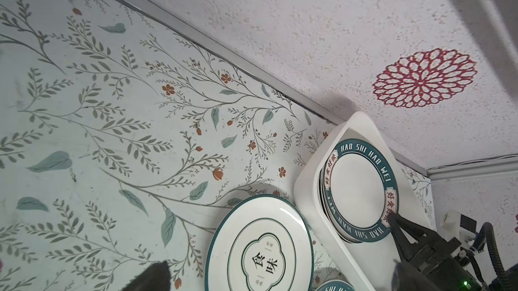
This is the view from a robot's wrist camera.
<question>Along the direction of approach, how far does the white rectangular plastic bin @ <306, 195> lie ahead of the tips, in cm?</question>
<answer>22.7 centimeters.</answer>
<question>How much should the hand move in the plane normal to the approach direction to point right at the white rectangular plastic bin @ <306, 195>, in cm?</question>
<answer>In the tool frame, pointing the fingers straight at the white rectangular plastic bin @ <306, 195> calls for a shift of 3.5 centimeters to the right and 14.6 centimeters down.</answer>
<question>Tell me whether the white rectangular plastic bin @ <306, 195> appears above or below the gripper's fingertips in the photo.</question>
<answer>The white rectangular plastic bin @ <306, 195> appears above the gripper's fingertips in the photo.</answer>
